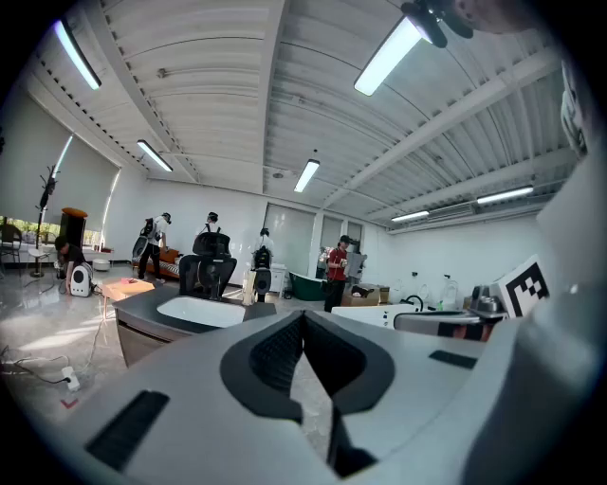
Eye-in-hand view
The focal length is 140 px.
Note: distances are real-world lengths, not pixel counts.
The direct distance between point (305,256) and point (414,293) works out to 379 cm.
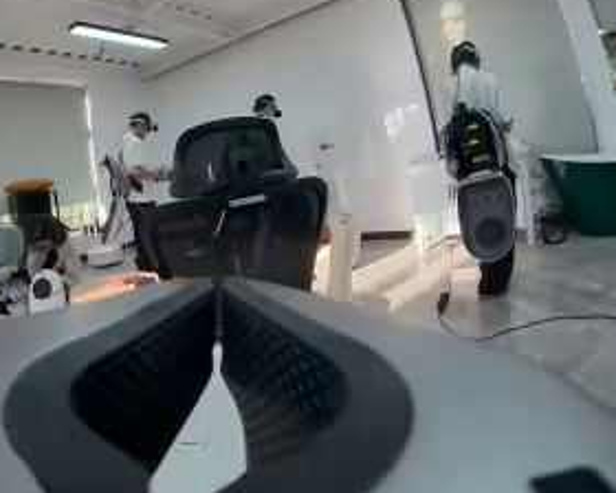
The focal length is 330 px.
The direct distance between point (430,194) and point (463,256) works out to 59 cm.
